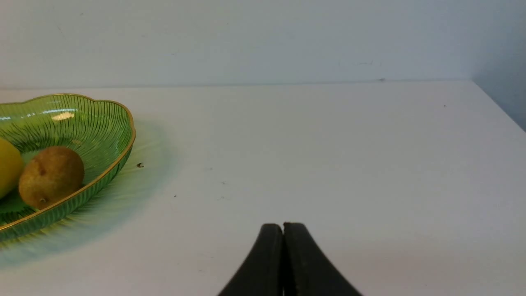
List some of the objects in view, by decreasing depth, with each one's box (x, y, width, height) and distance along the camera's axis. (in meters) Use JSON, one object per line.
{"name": "green glass bowl", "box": [0, 94, 136, 147], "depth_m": 0.455}
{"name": "yellow fruit", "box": [0, 138, 24, 61], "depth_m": 0.363}
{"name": "yellow fruit", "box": [18, 146, 66, 63], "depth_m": 0.339}

